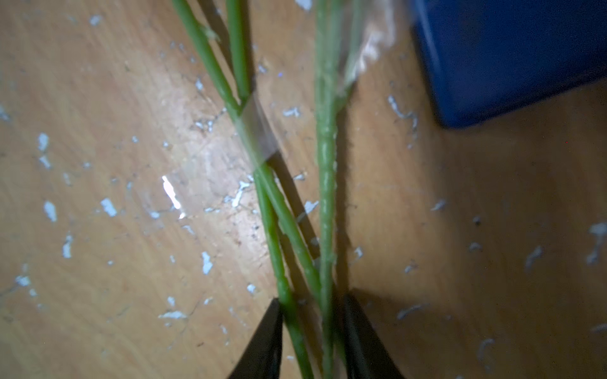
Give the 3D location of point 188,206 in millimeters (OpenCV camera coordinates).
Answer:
(-52, 8, 94)

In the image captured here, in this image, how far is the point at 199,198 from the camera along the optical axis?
9.3 centimetres

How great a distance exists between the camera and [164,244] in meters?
0.098

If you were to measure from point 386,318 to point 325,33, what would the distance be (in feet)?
0.371

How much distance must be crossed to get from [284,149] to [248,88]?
26mm

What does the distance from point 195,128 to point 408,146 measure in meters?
0.086

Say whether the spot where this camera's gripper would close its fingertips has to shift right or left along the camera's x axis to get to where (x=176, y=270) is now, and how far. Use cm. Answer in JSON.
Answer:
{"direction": "left", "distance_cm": 6.1}

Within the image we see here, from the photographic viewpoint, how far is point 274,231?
0.091m

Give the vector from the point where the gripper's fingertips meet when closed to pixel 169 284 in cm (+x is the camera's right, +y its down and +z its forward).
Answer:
(-6.6, -0.8, 0.6)

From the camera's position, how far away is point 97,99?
8.9 cm

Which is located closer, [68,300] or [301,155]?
[301,155]

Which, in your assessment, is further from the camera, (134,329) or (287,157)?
(134,329)

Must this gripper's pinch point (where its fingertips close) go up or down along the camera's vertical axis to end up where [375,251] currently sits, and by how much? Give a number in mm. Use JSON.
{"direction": "up", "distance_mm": 25}

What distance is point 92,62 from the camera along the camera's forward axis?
87 millimetres

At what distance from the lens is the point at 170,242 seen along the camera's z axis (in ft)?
0.320

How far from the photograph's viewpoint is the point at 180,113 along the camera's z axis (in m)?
0.087

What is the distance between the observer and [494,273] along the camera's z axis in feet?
0.292

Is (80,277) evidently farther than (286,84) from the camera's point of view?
Yes

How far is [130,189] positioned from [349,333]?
0.355 feet

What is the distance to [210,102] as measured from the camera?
0.086 meters

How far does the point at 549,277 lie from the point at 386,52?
0.356ft

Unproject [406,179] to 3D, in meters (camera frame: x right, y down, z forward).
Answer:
(0.040, -0.003, 0.085)

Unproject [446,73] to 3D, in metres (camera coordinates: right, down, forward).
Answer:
(0.046, -0.035, 0.070)

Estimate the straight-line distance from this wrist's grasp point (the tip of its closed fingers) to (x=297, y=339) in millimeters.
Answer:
14

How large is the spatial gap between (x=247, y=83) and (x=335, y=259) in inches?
3.02
